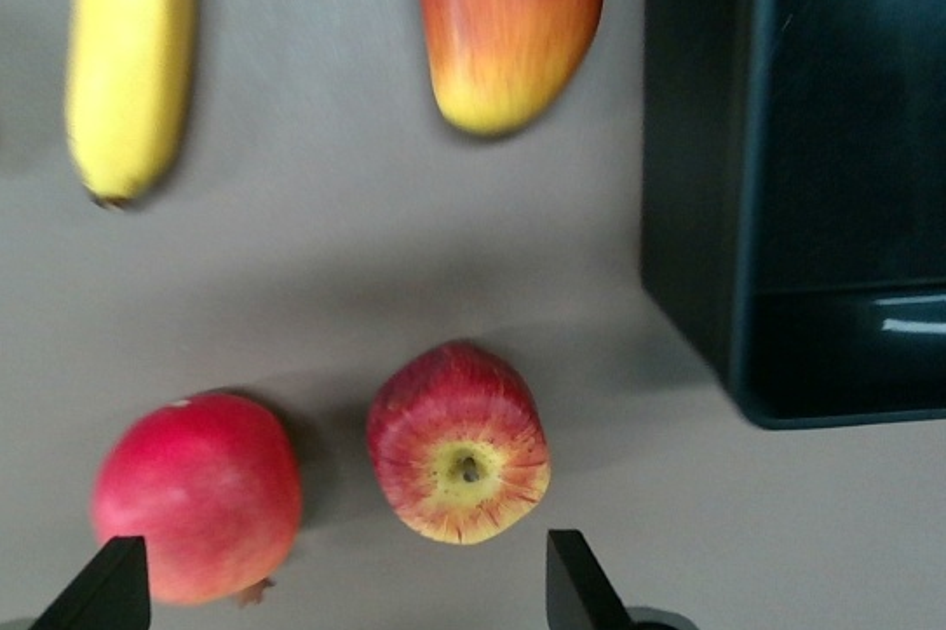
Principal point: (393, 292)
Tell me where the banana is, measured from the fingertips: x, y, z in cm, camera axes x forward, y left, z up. (5.6, 7.5, 15.0)
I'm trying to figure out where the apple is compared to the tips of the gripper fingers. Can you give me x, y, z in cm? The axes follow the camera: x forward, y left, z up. (7.0, -3.3, 1.0)
